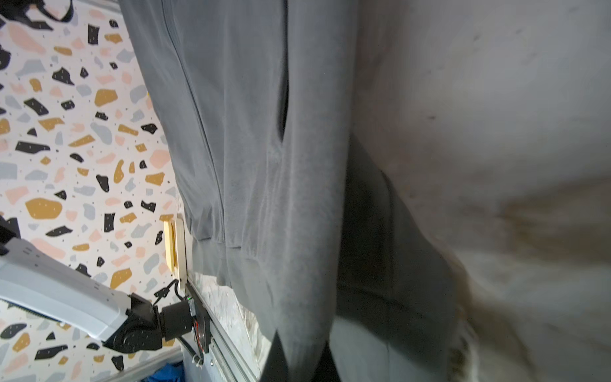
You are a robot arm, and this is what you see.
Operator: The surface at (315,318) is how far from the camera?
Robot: 7.9 cm
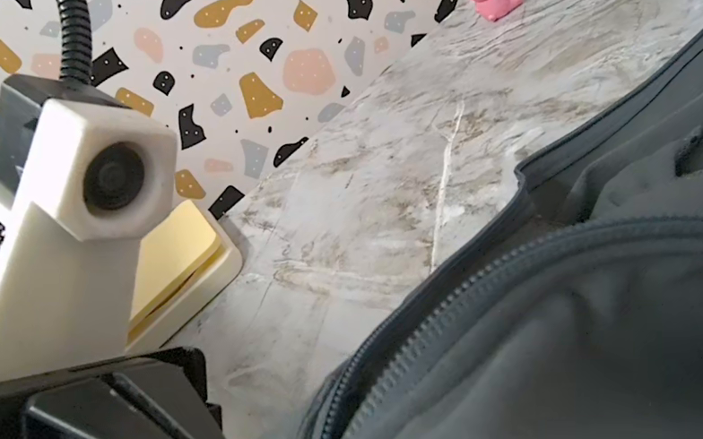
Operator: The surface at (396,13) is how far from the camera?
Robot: 71.5 cm
